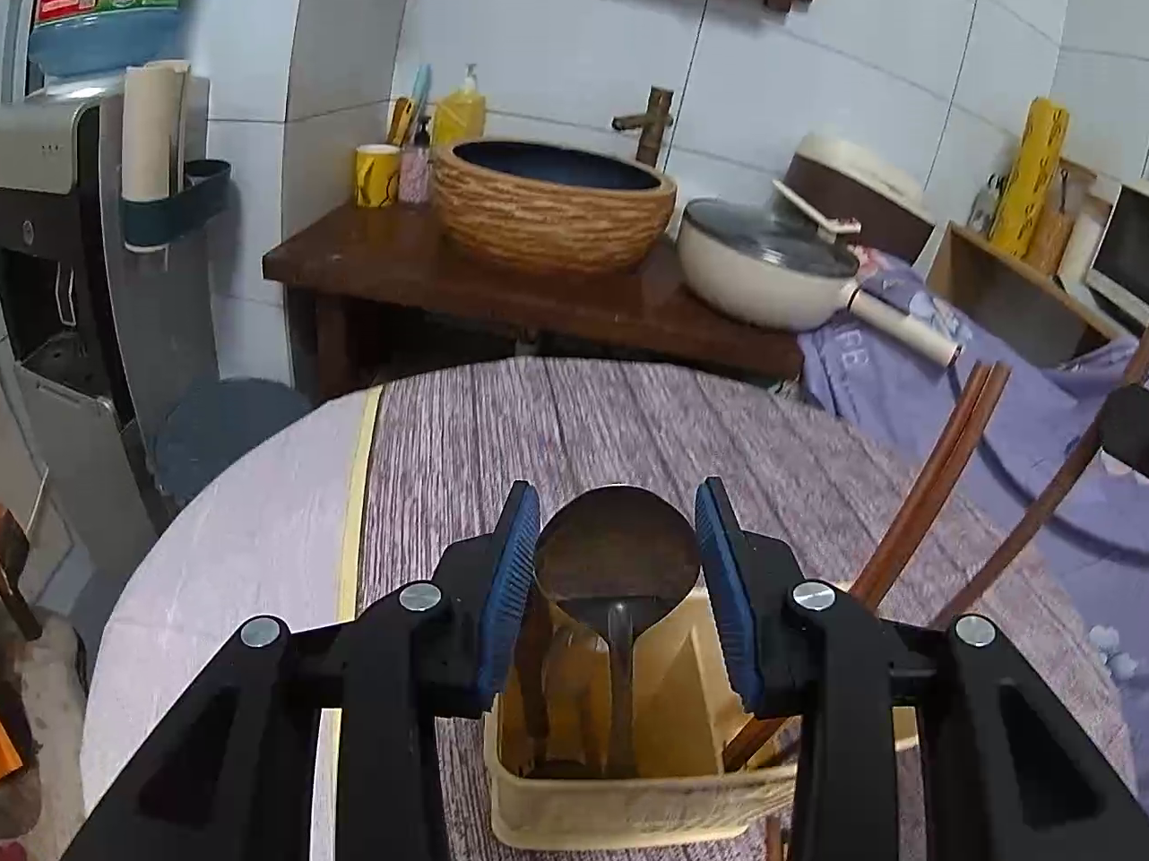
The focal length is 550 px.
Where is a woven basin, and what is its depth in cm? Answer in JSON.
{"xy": [533, 207], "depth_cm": 67.9}
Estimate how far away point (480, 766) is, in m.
0.22
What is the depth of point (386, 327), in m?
0.91
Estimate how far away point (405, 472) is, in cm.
38.2
